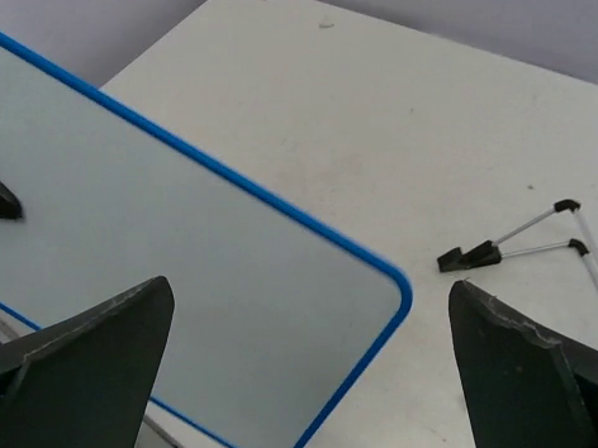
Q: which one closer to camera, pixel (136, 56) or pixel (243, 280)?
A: pixel (243, 280)
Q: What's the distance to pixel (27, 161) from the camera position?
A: roughly 31.1 centimetres
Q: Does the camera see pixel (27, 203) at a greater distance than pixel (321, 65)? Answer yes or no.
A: no
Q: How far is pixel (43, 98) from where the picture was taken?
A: roughly 28.7 centimetres
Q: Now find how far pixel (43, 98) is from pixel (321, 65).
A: roughly 58.6 centimetres
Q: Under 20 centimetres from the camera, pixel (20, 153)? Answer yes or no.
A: no
